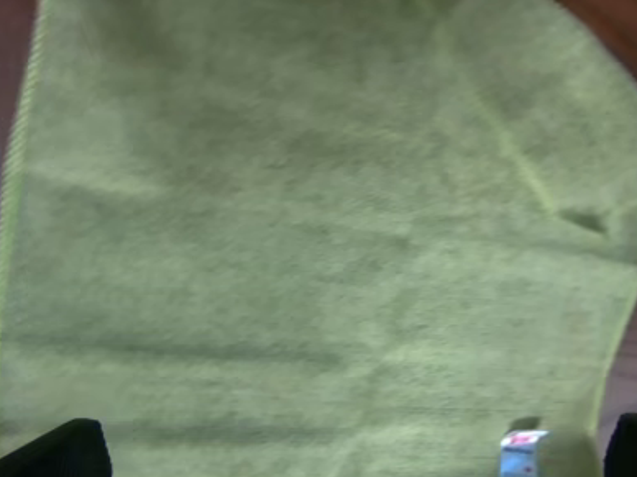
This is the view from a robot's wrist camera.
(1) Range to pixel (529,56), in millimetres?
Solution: 236 millimetres.
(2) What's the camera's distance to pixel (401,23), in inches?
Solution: Around 8.5 inches.
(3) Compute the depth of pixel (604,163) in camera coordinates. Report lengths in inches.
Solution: Approximately 10.2 inches.
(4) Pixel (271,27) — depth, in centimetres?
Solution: Somewhere near 20.0 centimetres.
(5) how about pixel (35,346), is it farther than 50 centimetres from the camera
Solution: No.
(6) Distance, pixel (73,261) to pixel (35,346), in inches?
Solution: I'd say 1.4 inches.
